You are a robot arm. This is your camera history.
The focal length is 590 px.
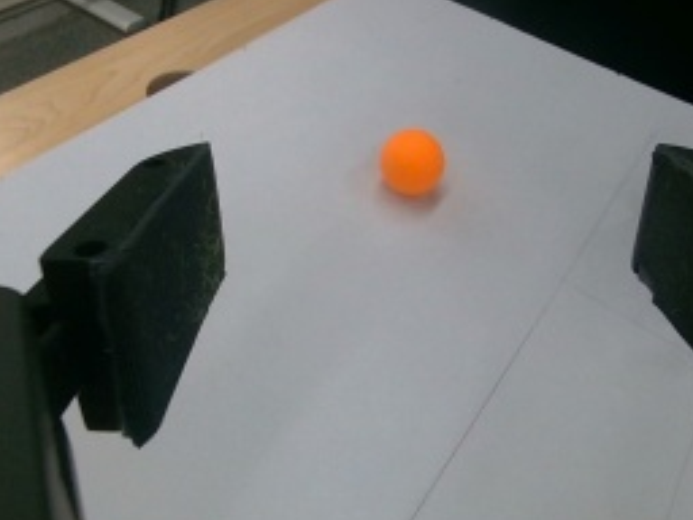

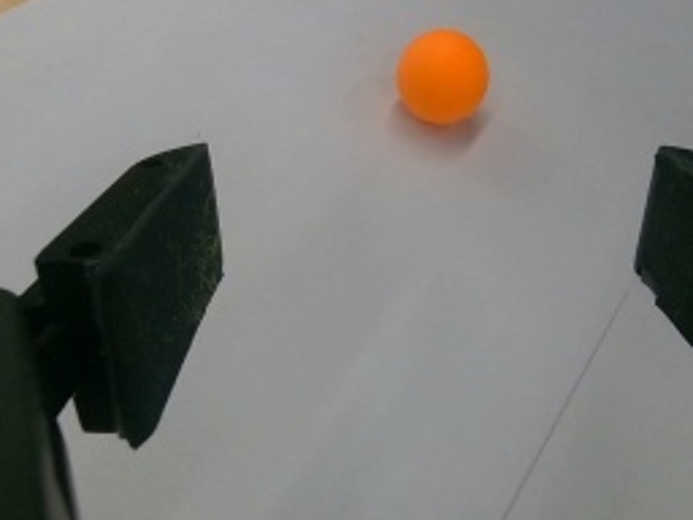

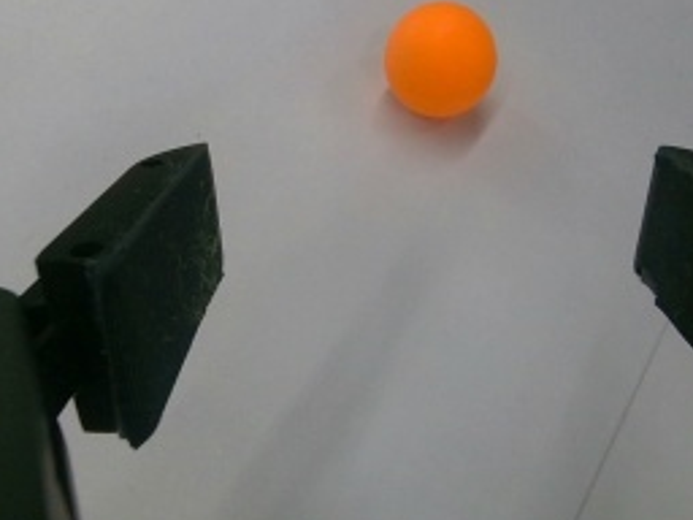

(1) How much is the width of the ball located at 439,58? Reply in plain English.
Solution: I'd put it at 1.5 inches.
